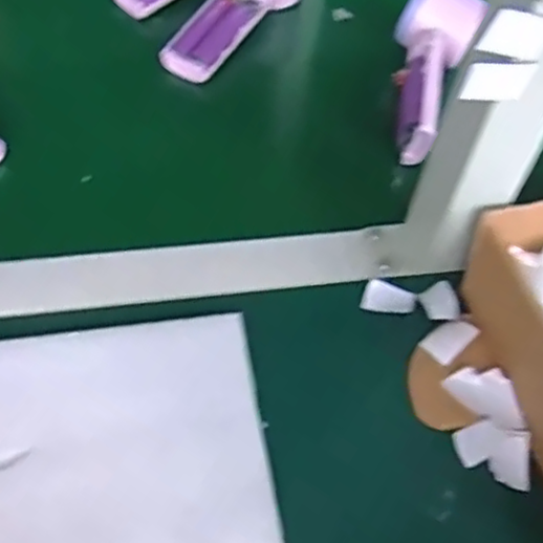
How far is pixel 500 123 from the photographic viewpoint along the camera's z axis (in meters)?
0.371

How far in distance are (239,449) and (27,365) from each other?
0.129 meters

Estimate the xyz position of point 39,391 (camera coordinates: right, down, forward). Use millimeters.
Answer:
(-129, 67, 393)

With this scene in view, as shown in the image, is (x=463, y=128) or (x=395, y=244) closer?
(x=463, y=128)

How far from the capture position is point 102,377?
400 millimetres

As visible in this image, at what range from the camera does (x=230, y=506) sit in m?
0.364

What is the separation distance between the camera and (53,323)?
1.394 ft

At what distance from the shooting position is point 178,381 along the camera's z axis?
15.76 inches

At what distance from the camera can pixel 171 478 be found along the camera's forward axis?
372mm

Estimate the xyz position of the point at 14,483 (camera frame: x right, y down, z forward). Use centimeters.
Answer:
(-13.3, 11.0, 36.4)

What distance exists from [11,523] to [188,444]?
97mm

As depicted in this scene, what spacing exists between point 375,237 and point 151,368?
175mm

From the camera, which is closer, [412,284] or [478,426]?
[478,426]

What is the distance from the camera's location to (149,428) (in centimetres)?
38.6

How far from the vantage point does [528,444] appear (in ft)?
1.312

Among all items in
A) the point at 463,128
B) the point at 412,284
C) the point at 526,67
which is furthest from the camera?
the point at 412,284

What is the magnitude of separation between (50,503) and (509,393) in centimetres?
26.1

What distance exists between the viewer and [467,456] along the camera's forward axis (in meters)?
0.395

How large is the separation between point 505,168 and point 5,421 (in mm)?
307

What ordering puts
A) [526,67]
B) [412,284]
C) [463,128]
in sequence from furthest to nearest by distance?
1. [412,284]
2. [463,128]
3. [526,67]

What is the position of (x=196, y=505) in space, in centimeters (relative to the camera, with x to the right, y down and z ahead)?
(-3.9, 12.1, 36.3)

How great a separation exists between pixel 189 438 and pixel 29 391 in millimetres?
93
